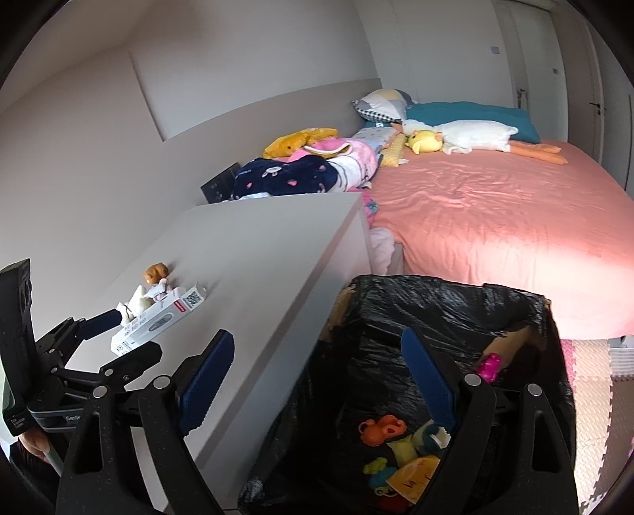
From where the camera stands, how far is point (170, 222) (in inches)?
22.39

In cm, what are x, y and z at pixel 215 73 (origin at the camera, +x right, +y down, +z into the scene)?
(-33.9, -64.2, 56.3)

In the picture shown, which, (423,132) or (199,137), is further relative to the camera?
(423,132)

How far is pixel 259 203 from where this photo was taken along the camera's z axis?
47.0 cm

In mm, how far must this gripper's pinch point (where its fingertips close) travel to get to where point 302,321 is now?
140

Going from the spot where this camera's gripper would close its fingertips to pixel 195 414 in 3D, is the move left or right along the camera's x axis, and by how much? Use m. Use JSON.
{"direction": "left", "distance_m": 0.045}

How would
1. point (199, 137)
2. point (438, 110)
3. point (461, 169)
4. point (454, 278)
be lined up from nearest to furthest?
point (199, 137) < point (454, 278) < point (461, 169) < point (438, 110)

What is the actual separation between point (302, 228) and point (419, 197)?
673mm

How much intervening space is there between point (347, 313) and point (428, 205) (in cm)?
63.2

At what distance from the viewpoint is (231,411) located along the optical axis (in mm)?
177

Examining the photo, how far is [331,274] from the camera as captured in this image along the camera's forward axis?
12.58 inches

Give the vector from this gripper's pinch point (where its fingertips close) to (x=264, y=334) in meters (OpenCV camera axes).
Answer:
(-0.052, 0.029, 0.097)

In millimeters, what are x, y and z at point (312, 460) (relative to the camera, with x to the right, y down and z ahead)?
(-8, 304, 295)

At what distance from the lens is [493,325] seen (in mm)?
288

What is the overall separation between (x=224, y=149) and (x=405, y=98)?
1.632 m

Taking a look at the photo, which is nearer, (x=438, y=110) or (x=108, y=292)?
(x=108, y=292)

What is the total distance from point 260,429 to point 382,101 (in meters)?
1.926

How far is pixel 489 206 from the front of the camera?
0.707m

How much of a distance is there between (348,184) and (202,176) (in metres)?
0.477

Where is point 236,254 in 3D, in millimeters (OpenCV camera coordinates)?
(-120, -19, 350)

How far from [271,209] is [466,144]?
1298 millimetres

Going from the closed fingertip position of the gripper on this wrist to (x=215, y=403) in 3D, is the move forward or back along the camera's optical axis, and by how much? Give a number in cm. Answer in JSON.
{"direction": "forward", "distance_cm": 4.9}

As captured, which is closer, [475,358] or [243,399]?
[243,399]

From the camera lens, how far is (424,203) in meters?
0.809

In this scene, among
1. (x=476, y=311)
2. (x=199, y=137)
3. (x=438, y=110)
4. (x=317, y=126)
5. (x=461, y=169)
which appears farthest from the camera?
(x=438, y=110)

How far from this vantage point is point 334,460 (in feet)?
1.061

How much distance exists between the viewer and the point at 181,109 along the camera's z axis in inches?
20.15
